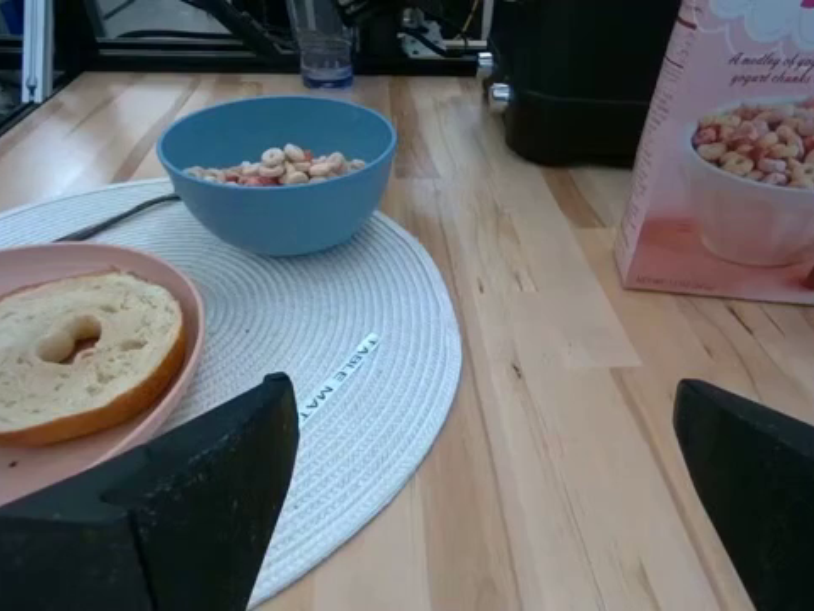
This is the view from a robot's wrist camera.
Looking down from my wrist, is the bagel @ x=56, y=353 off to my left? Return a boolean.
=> true
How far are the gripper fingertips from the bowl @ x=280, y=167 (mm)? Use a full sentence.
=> The bowl @ x=280, y=167 lies roughly 292 millimeters from the fingertips.
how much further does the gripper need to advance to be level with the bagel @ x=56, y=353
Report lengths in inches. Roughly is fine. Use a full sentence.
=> The bagel @ x=56, y=353 lies ahead of the gripper tips, along the gripper axis, by 6 inches.
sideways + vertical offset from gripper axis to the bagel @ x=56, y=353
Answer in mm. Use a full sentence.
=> The alignment correction needed for the bagel @ x=56, y=353 in the end effector's frame is 201 millimeters to the left and 61 millimeters down.
